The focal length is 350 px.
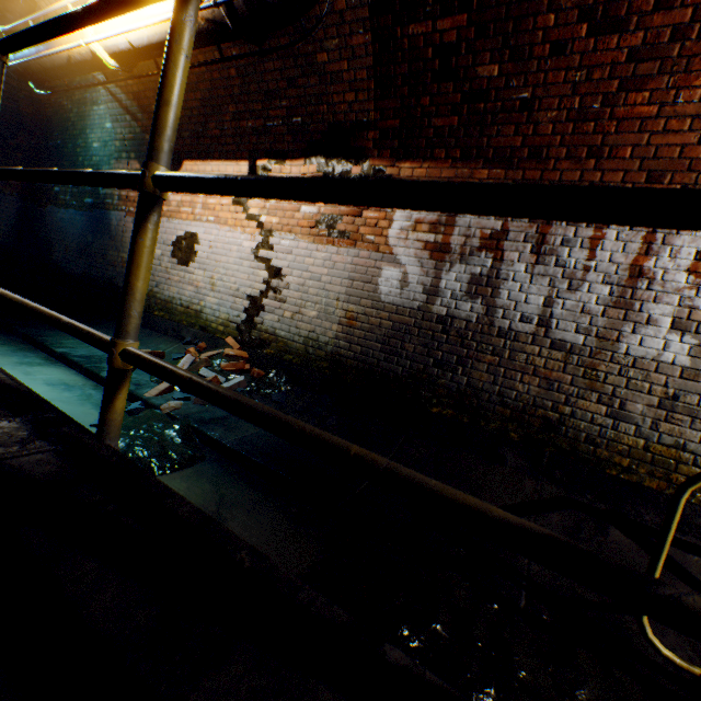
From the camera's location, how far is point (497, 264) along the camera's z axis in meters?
3.46

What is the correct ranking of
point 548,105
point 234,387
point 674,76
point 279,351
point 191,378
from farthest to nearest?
point 279,351 → point 234,387 → point 548,105 → point 674,76 → point 191,378

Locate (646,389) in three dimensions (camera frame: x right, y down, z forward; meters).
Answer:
(2.46, 0.32, 2.91)

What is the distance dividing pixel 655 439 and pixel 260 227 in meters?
4.95

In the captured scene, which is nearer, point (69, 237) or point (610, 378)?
point (610, 378)

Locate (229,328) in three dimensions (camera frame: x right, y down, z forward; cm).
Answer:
(-180, -33, 521)

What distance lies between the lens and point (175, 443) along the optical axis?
10.2ft

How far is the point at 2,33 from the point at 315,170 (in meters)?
4.89

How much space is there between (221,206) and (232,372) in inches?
102

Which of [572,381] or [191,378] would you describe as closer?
[191,378]

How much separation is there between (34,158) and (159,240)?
556 cm

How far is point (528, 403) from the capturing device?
10.9 ft

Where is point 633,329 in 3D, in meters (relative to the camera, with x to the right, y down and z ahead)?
(2.39, -0.18, 2.95)

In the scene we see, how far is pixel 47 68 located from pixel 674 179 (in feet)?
22.7

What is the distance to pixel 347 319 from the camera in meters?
4.26

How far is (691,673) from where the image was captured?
1.68 meters

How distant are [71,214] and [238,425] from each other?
728 centimetres

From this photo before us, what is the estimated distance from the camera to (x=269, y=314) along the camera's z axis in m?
4.83

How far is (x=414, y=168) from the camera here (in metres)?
3.79

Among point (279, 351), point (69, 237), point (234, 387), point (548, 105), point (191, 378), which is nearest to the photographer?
point (191, 378)

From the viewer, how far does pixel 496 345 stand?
3461mm

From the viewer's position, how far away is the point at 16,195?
27.9 ft

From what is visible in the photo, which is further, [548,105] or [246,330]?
[246,330]
